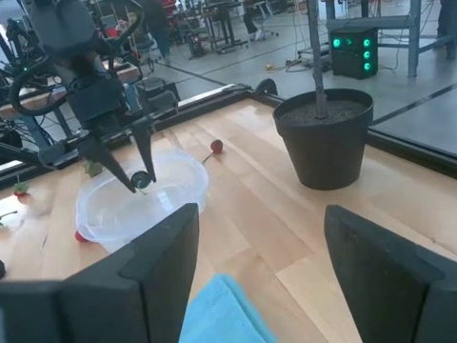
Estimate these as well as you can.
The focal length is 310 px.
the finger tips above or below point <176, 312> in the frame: above
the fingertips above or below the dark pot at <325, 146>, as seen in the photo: below
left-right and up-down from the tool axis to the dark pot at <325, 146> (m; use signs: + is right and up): (0.088, -0.041)
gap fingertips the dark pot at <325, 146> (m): 0.260
